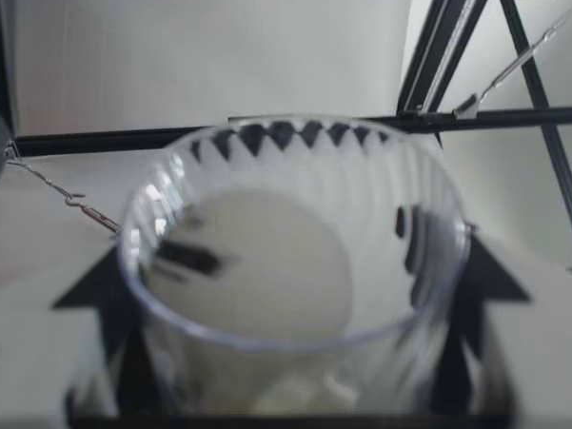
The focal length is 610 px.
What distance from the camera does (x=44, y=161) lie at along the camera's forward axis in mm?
814

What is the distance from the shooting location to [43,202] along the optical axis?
0.761 m

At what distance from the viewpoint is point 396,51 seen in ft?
2.697

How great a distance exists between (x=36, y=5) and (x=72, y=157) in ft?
0.669

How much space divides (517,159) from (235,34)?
0.521 m

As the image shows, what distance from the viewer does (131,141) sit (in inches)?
32.28

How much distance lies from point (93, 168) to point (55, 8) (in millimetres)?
219

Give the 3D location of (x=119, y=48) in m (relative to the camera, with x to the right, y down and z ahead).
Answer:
(-0.223, -0.224, 0.818)

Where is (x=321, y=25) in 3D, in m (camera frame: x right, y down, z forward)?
(0.047, -0.251, 0.808)

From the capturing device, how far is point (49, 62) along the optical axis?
32.29 inches

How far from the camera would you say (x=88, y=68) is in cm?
82.3

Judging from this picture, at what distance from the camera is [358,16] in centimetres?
80.3

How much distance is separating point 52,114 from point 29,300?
32.31 inches

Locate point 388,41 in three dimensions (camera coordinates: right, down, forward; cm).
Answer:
(13.8, -23.3, 81.7)

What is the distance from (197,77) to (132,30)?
0.340 feet

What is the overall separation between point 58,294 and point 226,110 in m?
0.774

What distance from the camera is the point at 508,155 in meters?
1.019

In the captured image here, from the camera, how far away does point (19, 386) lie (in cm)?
6.4
